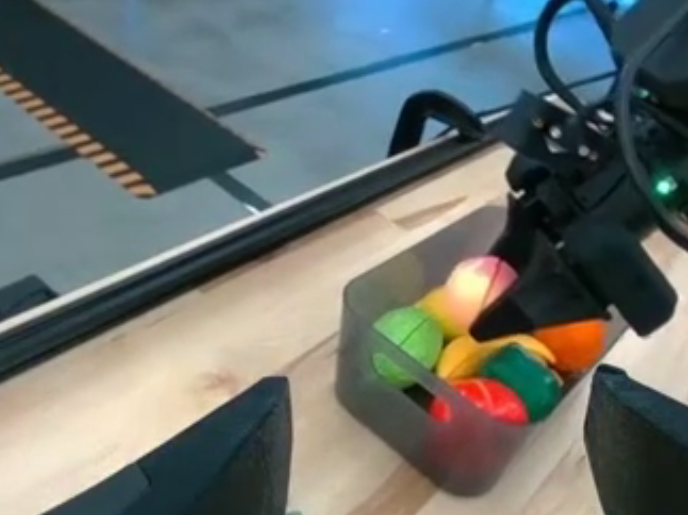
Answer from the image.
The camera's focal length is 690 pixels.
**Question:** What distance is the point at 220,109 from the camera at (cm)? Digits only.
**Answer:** 257.7

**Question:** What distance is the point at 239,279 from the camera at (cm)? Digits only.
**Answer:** 52.7

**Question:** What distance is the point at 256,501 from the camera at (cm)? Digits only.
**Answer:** 8.4

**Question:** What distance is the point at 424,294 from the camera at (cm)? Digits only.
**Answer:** 50.9

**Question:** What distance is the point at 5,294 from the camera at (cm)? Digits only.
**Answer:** 83.5

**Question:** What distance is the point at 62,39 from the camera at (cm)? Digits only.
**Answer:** 278.3

